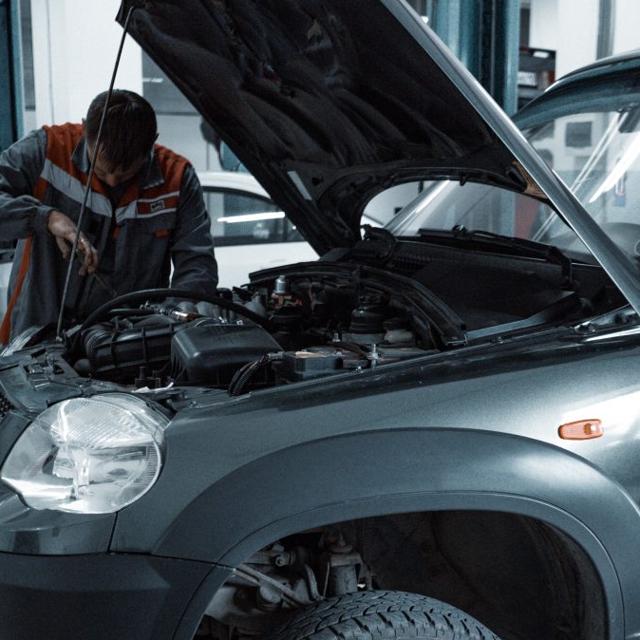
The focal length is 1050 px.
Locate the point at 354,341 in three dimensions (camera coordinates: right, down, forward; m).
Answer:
(0.08, 0.05, 2.30)

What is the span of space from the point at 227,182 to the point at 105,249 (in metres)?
2.41

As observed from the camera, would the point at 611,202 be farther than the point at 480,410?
Yes

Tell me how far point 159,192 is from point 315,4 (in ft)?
4.72

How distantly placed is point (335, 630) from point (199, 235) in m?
2.07

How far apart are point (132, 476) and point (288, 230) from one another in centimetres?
450

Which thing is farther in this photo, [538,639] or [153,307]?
[153,307]

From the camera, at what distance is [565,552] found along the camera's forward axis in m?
1.94

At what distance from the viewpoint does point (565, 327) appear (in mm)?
2059

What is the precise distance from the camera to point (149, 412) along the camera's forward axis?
5.93ft

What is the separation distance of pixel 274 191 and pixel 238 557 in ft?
5.69

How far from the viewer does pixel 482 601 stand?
2.25m

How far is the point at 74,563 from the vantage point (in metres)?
1.66

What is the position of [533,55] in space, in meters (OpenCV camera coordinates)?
(2.05, -2.54, 9.99)

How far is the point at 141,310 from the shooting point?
2.79m

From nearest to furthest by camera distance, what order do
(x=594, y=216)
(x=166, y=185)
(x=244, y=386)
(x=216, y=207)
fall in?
(x=244, y=386)
(x=594, y=216)
(x=166, y=185)
(x=216, y=207)

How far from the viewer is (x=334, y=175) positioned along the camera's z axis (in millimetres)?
2893

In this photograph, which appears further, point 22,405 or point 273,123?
point 273,123

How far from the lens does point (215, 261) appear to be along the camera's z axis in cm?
367

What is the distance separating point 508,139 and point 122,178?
1.83m

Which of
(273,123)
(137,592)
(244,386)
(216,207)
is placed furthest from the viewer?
(216,207)

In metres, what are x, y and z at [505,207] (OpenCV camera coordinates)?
(0.46, -0.28, 2.60)

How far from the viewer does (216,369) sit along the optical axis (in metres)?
2.16
